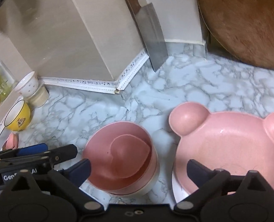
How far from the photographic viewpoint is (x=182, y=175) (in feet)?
0.71

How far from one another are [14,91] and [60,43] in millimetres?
403

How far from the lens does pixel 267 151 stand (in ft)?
0.63

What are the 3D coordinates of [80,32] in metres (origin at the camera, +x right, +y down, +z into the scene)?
(-0.111, -0.159, 0.270)

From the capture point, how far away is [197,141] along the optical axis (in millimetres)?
251

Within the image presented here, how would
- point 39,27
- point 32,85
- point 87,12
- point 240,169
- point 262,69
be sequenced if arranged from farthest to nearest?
point 32,85 > point 262,69 > point 39,27 > point 87,12 > point 240,169

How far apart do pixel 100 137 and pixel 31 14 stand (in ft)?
1.17

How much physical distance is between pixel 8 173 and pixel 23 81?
57.5 centimetres

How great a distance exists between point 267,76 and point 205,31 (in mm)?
231

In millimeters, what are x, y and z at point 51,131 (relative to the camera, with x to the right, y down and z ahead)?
(-267, 61, 436)

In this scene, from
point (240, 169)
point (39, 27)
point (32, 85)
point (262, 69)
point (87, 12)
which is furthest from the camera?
point (32, 85)

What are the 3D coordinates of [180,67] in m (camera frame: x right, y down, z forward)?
(0.129, -0.131, 0.445)

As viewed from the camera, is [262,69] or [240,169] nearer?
[240,169]

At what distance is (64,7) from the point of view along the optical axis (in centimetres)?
22.8

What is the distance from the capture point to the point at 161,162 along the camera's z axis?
28.1 cm

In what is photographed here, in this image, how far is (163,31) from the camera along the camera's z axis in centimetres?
44.5

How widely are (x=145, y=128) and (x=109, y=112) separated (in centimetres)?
11.6

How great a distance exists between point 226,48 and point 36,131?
26.10 inches

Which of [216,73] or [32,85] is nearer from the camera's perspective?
[216,73]

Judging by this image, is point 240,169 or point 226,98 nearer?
point 240,169

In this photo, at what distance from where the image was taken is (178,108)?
0.28 metres

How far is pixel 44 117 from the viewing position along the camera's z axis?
50.3 centimetres

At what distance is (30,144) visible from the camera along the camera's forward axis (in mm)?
438
